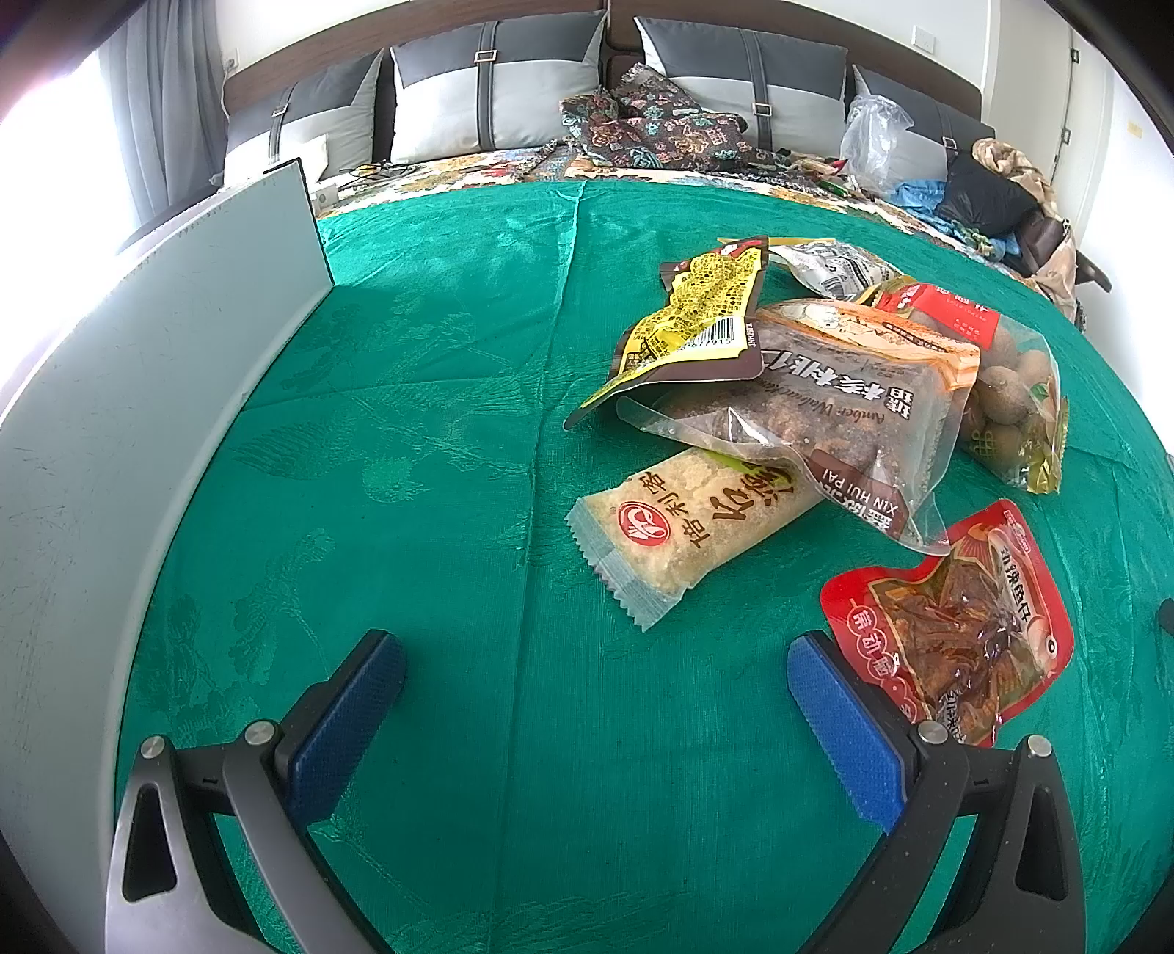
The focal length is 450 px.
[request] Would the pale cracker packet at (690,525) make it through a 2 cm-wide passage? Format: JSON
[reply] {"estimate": false}
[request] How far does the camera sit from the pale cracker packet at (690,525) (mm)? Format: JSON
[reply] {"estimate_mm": 120}
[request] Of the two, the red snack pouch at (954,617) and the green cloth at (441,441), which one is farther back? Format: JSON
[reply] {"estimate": "green cloth"}
